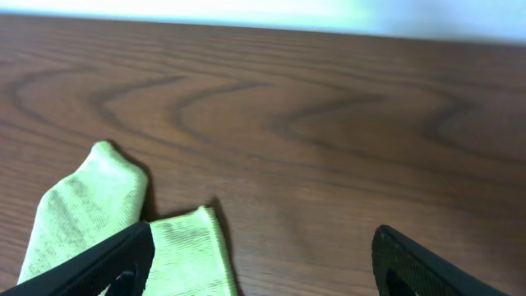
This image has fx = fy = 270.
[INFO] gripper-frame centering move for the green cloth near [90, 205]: Left: 15.7 cm and down: 7.9 cm
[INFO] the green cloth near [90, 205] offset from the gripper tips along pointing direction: 12.6 cm
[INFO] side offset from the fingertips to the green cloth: Left: 15.7 cm
